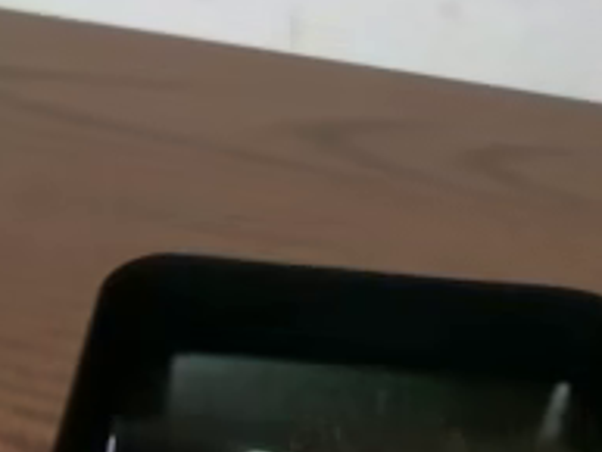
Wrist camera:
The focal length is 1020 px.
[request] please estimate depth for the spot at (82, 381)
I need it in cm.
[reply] About 29.4 cm.
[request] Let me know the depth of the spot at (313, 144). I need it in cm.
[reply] 52.3 cm, roughly.
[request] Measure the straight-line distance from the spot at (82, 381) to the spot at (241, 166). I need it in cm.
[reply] Estimated: 21.8 cm.
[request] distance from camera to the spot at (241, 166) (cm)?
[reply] About 49.6 cm from the camera.
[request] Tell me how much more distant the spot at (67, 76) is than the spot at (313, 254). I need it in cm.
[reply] Something like 12.5 cm.
